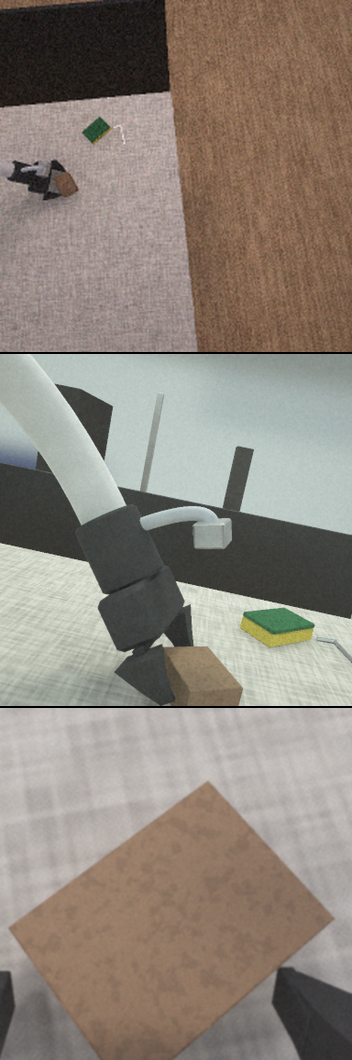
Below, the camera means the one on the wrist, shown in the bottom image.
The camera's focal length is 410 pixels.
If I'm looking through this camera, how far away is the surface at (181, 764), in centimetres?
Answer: The camera is 16.4 centimetres from the surface at (181, 764).
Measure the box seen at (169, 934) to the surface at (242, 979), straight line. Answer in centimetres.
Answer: ~2.2 centimetres
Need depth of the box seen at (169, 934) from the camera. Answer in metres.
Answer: That's 0.112 metres.
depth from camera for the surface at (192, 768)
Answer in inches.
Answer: I'd say 6.5 inches.
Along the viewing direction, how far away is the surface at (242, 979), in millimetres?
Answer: Somewhere near 113 millimetres.
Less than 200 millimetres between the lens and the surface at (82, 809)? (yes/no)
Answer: Yes
